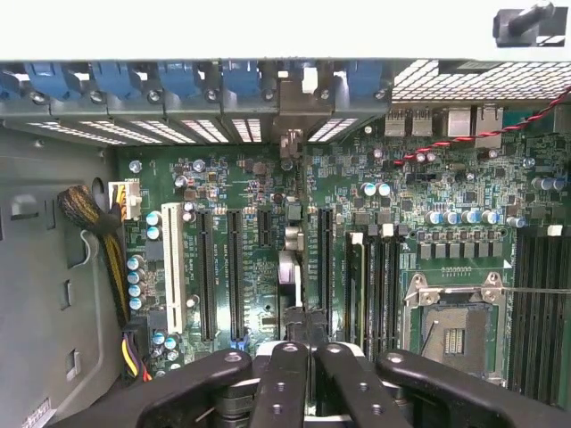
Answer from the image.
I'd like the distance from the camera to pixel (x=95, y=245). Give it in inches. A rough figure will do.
8
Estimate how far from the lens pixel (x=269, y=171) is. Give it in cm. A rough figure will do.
24
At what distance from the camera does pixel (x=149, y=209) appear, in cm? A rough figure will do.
24
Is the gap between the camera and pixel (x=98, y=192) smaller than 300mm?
Yes
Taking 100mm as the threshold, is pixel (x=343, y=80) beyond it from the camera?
Yes
